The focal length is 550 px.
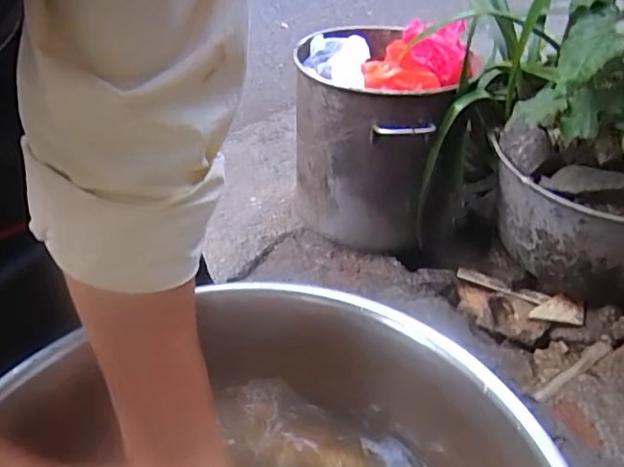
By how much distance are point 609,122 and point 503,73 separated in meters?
0.202

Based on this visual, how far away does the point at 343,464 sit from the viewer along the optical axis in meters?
0.411

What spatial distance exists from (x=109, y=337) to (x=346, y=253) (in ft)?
2.681

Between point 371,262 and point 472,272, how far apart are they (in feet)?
0.670

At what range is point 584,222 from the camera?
0.848 m

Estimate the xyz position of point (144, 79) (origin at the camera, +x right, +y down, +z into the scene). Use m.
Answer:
(-0.079, -0.072, 0.260)

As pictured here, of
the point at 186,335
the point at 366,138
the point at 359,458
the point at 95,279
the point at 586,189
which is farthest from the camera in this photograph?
the point at 366,138

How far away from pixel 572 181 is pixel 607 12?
0.242 metres

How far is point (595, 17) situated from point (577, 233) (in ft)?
1.106

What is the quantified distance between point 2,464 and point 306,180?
2.854ft

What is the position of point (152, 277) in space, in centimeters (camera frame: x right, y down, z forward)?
(-9.4, 2.6, 32.5)

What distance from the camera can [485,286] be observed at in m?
1.083

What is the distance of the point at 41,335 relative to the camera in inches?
17.26

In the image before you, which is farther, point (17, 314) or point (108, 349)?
point (17, 314)

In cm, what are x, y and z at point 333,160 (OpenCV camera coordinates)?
(3.9, -13.3, 100.1)

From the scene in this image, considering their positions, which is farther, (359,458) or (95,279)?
(359,458)

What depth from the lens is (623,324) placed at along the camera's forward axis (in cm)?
91.5

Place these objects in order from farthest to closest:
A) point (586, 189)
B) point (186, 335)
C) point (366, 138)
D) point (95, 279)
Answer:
point (366, 138) → point (586, 189) → point (186, 335) → point (95, 279)

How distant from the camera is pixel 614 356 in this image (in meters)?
0.834

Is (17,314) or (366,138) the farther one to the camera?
(366,138)

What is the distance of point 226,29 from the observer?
0.269 m

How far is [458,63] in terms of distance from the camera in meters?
1.019

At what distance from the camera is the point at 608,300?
0.970m
